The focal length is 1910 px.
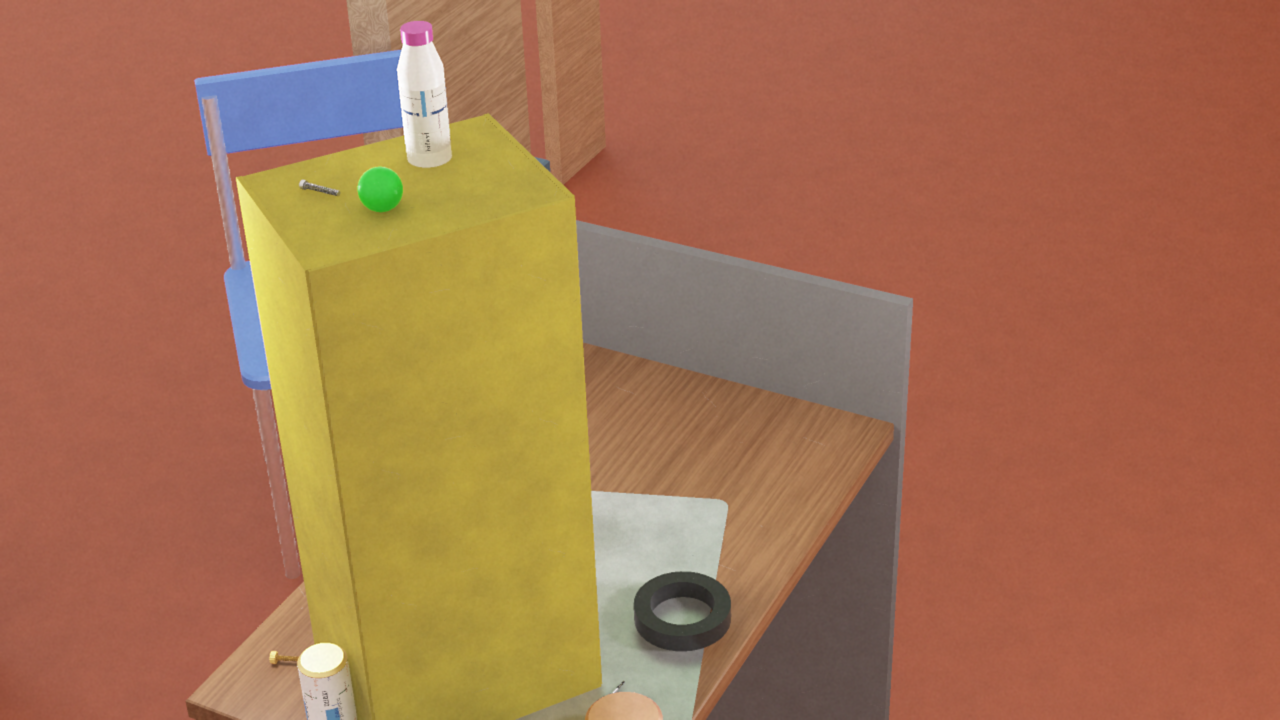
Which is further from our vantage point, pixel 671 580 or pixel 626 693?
pixel 671 580

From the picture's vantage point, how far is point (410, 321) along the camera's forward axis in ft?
5.92

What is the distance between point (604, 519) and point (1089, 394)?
1874 millimetres

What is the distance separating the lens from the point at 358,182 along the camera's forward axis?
186.5 cm

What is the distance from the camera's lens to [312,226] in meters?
1.80

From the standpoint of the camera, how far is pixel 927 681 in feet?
10.89

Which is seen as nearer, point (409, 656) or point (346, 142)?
point (409, 656)

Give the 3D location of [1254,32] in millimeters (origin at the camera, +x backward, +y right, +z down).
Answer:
(-5476, 1760, -938)

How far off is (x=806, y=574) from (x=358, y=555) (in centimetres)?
104.0

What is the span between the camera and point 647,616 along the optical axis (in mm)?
2239

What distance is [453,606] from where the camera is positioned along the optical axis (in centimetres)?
201.0

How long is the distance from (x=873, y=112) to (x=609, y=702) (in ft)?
10.72

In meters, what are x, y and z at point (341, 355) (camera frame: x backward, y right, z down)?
(-1.788, -0.279, -0.004)

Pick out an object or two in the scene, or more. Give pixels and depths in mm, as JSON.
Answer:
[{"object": "ball", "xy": [380, 189], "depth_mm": 1786}]

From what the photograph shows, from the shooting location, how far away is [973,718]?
324.1cm

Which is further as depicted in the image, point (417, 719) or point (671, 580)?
point (671, 580)

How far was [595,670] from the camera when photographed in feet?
7.09

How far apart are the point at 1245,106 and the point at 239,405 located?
9.111ft
